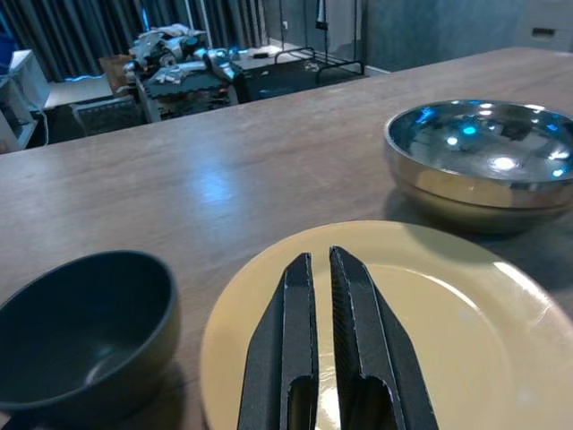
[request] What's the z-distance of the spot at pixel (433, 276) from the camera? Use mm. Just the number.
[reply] 250
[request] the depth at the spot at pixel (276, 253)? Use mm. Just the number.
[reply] 265
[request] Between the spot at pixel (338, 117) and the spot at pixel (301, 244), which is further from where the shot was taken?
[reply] spot at pixel (338, 117)
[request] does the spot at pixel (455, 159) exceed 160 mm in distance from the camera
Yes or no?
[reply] Yes
